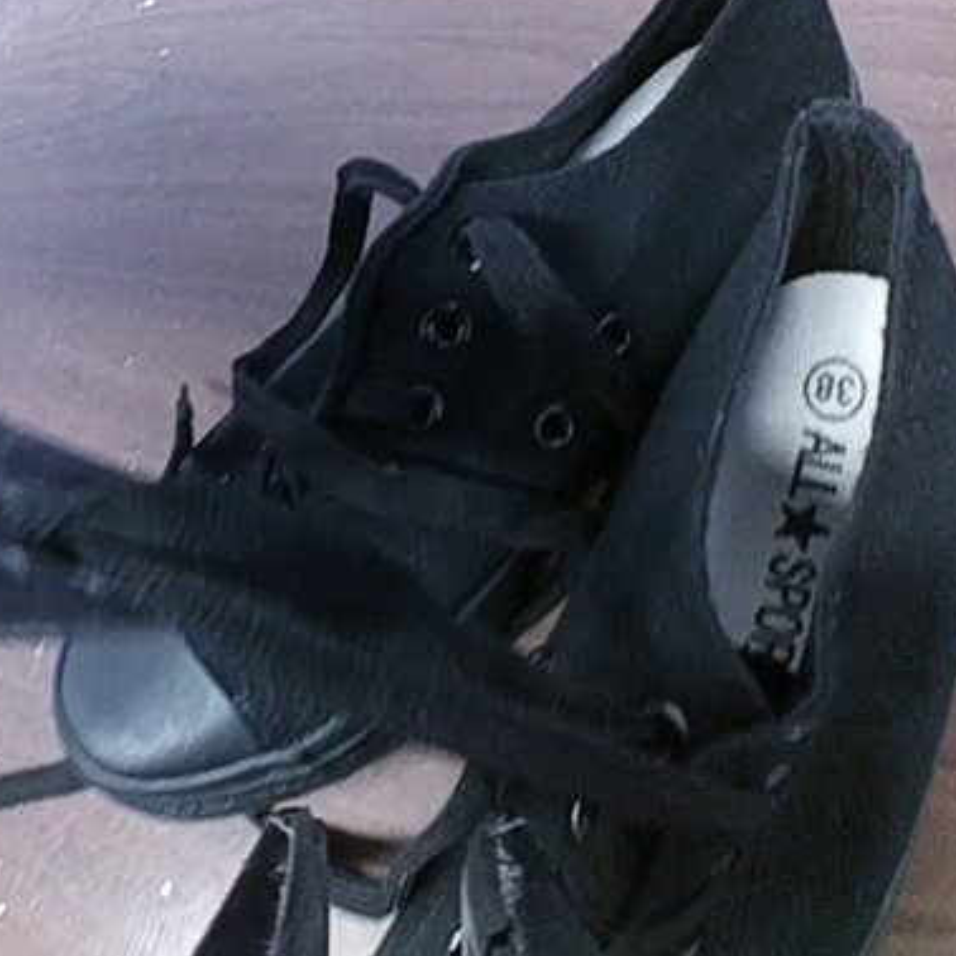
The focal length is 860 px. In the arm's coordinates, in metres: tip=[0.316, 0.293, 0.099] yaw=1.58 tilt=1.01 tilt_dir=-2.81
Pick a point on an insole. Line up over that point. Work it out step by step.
Insole: at (810, 466)
Where the gripper would land: (586, 827)
Error right in the picture ≈ 0.058 m
Error up in the picture ≈ 0.062 m
Picture right, in the arm's axes = (cos(yaw), sin(yaw)) = (cos(1.58), sin(1.58)) = (-0.009, 1.000)
Picture up, in the arm's axes = (-sin(yaw), cos(yaw)) = (-1.000, -0.009)
Move = error right × picture right + error up × picture up = 0.058 × (-0.009, 1.000) + 0.062 × (-1.000, -0.009) = (-0.063, 0.057) m
New position = tip + move = (0.316, 0.293) + (-0.063, 0.057) = (0.253, 0.350) m
Distance to move = √((-0.063)² + 0.057²) = 0.085 m
Lined up before the move (within 0.02 m)? 0.085 ≥ 0.02, so no
